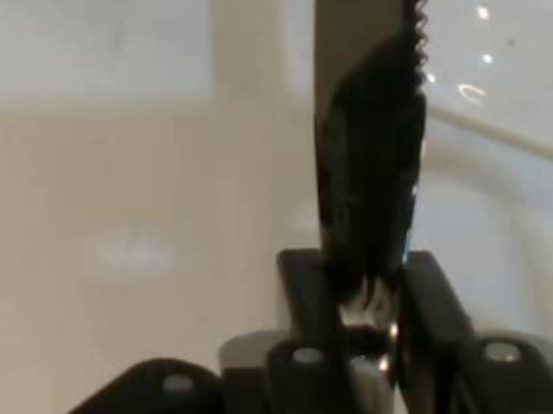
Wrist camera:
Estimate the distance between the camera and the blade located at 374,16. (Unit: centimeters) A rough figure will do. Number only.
15

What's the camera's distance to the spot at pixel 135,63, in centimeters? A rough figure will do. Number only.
28

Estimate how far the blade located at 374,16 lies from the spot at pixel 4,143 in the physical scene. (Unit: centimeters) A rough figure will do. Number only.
16

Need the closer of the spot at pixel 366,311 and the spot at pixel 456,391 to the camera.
spot at pixel 456,391

